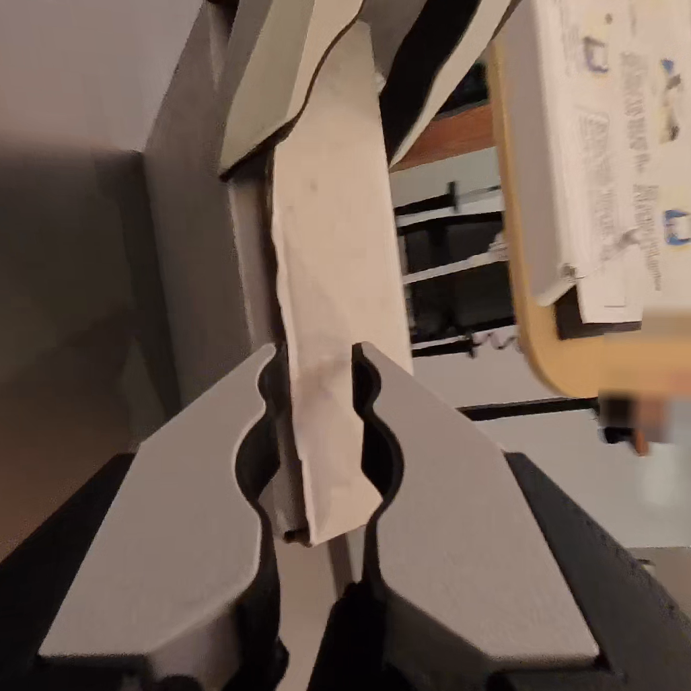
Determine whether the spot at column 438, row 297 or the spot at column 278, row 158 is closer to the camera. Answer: It looks like the spot at column 278, row 158 is nearer.
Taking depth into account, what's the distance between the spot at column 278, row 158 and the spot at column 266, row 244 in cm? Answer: Close to 2.2 cm.
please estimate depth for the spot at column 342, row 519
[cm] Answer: It's roughly 14.4 cm from the lens.
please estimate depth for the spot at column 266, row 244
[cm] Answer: 14.8 cm or so.
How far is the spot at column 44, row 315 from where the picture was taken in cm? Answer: It's about 17.5 cm away.
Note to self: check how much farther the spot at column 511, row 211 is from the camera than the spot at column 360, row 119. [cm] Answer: It's 17.3 cm farther away.
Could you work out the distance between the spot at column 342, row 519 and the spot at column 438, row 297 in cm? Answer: Approximately 211.6 cm.
